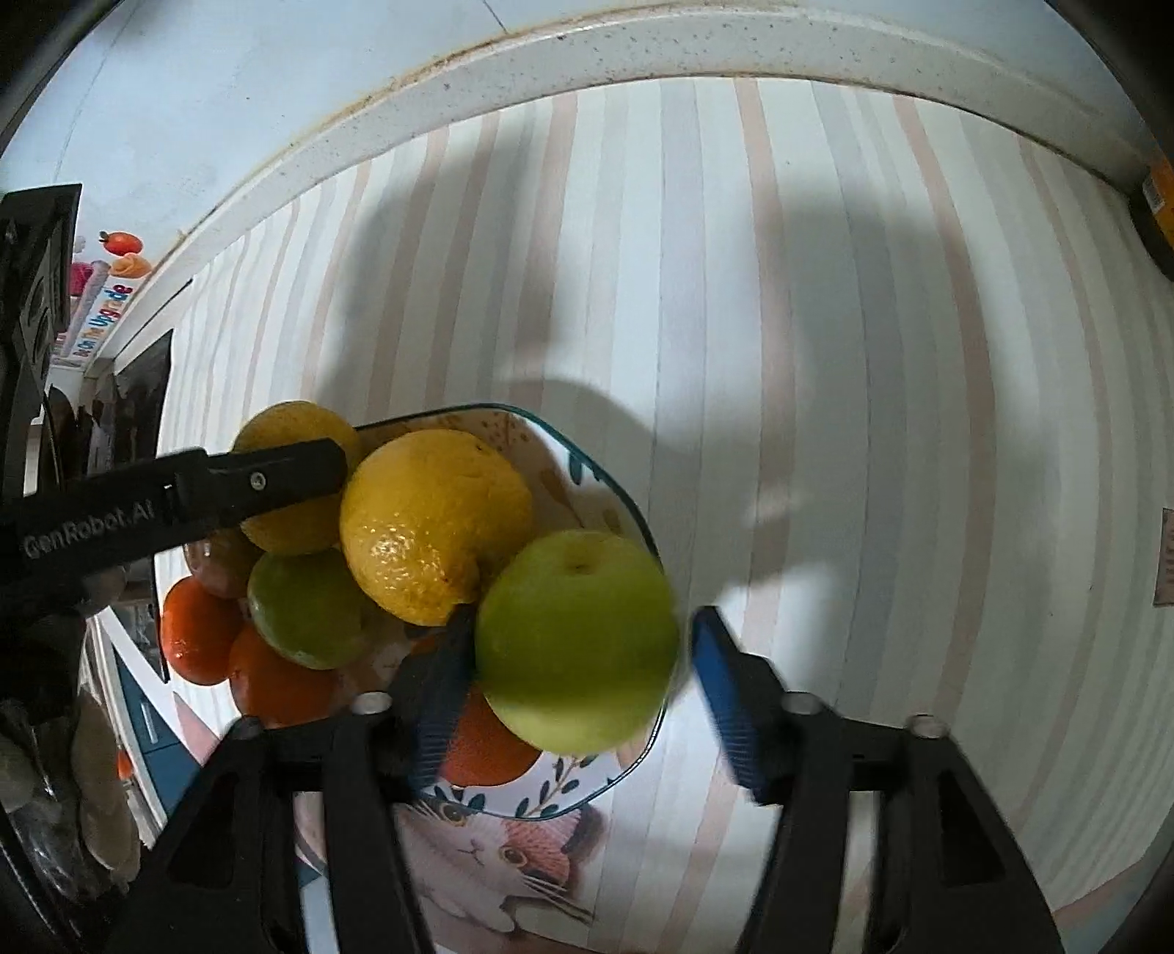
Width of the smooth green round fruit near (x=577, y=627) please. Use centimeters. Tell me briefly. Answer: That'd be about 5.0 cm.
